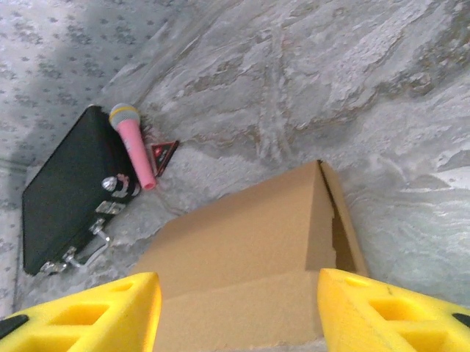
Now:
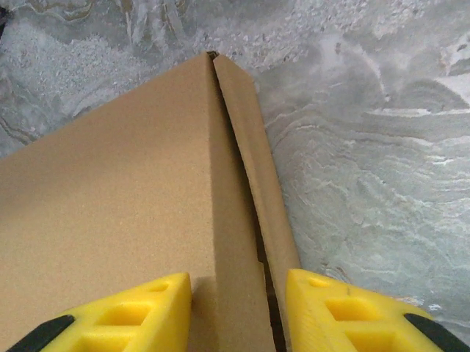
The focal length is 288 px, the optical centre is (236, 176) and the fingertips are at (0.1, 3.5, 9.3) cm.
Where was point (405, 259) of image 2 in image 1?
[433, 270]
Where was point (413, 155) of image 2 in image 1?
[426, 211]
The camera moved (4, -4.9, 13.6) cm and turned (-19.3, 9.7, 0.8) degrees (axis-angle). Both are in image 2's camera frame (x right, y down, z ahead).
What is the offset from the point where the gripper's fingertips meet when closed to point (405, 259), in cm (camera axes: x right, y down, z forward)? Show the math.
In image 1: (433, 270)
Lens distortion: small
With the camera's turn undone = (433, 270) rotated by (19.3, -9.7, -0.8) degrees = (362, 164)
Parallax in y = 164 - 259 = -95 px
Pixels from centre = 164 - 176 = -12 px
Depth = (focal length * move down - pixels from centre * move ahead) / parallax = (288 * (-4.9) - (-12) * 13.6) / (-95) = (-1411.2 - (-163.2)) / (-95) = -1248 / (-95) = 13.1 cm
Right of the camera ≈ 7.8 cm
Down from the camera ≈ 3.9 cm
From the fingertips = (right, down, depth) - fingertips = (7.8, 3.9, 13.1) - (0.1, 3.5, 9.3) = (7.7, 0.4, 3.8) cm
Between the fingers? no
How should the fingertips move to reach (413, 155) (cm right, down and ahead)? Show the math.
In image 1: (426, 211)
Lens distortion: small
With the camera's turn undone = (426, 211) rotated by (19.3, -9.7, -0.8) degrees = (365, 112)
Parallax in x = 365 - 413 = -48 px
Pixels from centre = 365 - 236 = 129 px
Depth = (focal length * move right - pixels from centre * move ahead) / parallax = (288 * 4 - 129 * 13.6) / (-48) = (1152 - 1754.4) / (-48) = -602.4 / (-48) = 12.5 cm
Right of the camera = (x - centre x) * depth / focal length = (413 - 236) * 12.5 / 288 = 7.7 cm
Down from the camera = (y - centre y) * depth / focal length = (155 - 176) * 12.5 / 288 = -0.9 cm
From the fingertips = (right, down, depth) - fingertips = (7.7, -0.9, 12.5) - (0.1, 3.5, 9.3) = (7.6, -4.4, 3.2) cm
Between the fingers? no
